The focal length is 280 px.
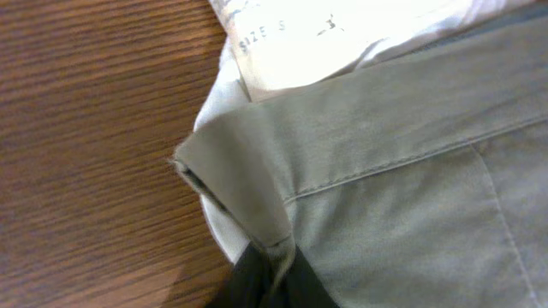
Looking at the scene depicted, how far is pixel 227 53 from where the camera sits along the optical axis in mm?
105

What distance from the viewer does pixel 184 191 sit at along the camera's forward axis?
0.11 meters

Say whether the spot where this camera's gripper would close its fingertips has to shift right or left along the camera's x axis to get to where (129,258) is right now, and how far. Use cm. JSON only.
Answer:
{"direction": "left", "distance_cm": 5.4}

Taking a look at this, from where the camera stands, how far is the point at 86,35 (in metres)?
0.10

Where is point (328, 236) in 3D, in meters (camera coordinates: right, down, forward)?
(0.020, 0.030, 0.100)

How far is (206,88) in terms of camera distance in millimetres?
112

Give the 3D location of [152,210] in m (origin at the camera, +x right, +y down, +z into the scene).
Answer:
(-0.046, 0.022, 0.107)

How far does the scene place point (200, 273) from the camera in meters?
0.11

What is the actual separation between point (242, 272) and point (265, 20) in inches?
3.03

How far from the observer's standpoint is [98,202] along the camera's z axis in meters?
0.10

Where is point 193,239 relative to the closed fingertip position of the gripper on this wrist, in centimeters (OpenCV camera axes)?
(-3.1, 0.0, 1.5)

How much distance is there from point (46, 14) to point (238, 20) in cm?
7.3

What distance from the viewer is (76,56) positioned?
0.341 ft

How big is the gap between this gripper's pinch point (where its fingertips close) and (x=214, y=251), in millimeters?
29

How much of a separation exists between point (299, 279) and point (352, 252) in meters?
0.04

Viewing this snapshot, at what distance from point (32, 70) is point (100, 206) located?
0.06m

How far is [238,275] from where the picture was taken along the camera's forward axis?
6.7 cm

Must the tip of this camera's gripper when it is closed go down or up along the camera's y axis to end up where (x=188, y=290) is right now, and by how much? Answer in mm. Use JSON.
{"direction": "down", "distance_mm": 20}

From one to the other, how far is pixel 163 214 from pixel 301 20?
0.09m

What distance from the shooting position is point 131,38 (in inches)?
4.23

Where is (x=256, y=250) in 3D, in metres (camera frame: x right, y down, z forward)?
(-0.005, 0.029, 0.084)
